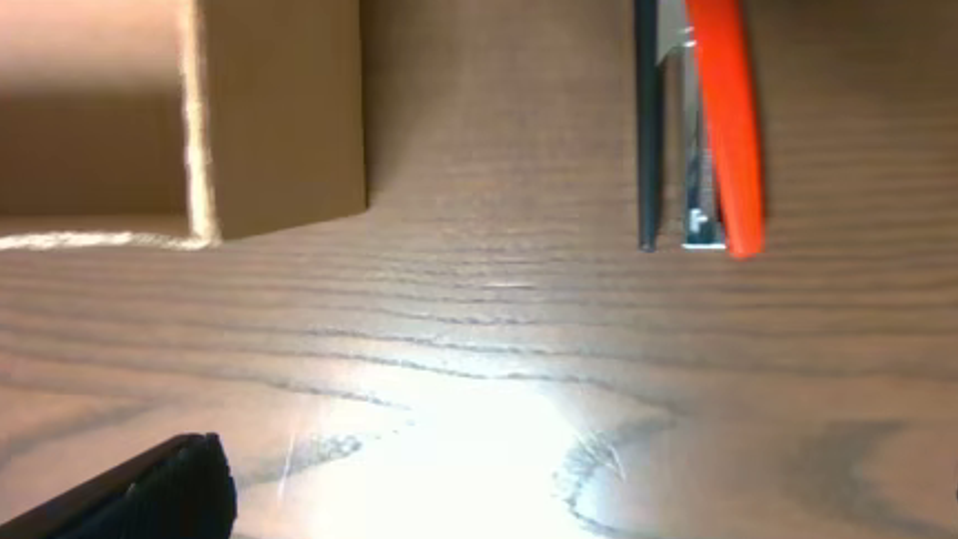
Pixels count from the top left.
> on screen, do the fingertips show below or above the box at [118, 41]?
below
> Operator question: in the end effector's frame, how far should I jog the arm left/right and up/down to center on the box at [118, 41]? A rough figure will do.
left by 167 millimeters, up by 24 millimeters
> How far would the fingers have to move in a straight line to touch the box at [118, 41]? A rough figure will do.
255 millimeters
